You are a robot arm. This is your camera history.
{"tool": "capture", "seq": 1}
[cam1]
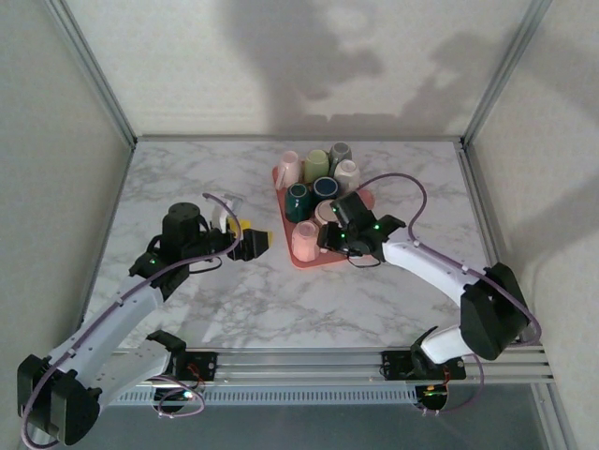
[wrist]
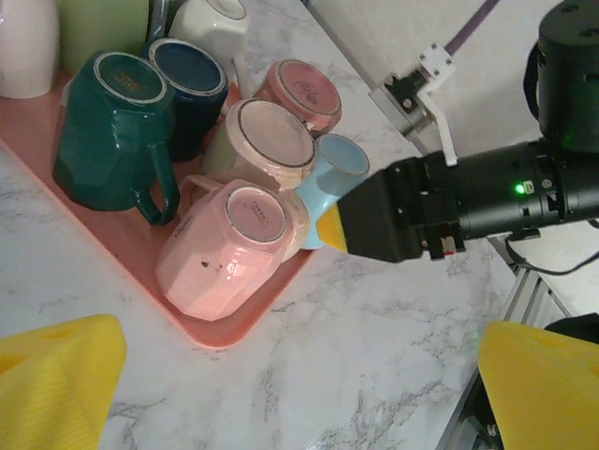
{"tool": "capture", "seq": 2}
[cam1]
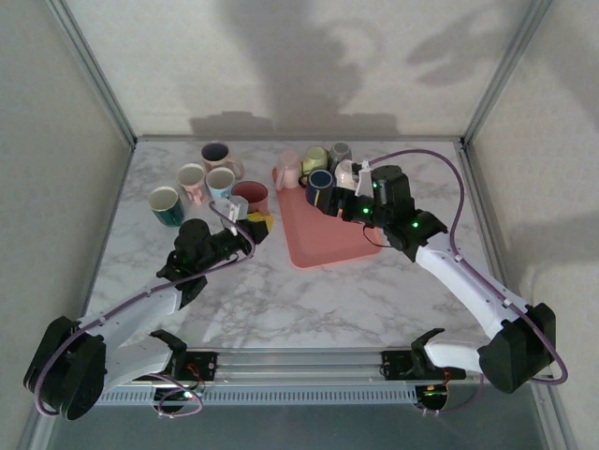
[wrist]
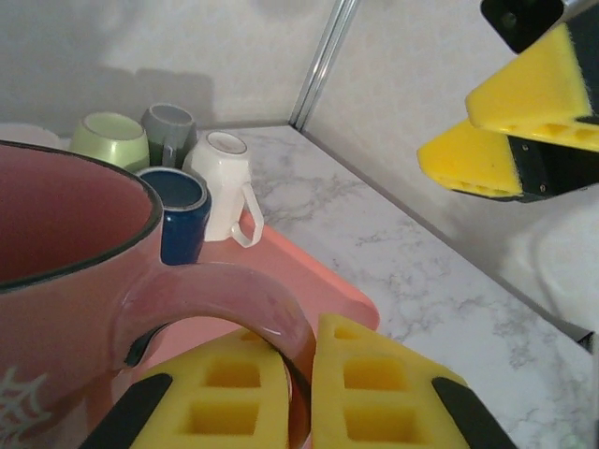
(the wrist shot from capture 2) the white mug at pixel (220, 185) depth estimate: 391 millimetres
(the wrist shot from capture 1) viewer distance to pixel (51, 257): 274 millimetres
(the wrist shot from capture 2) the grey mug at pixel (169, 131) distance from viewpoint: 406 millimetres
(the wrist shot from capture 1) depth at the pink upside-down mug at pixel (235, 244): 234 millimetres
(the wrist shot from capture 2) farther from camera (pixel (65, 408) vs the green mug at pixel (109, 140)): the green mug at pixel (109, 140)
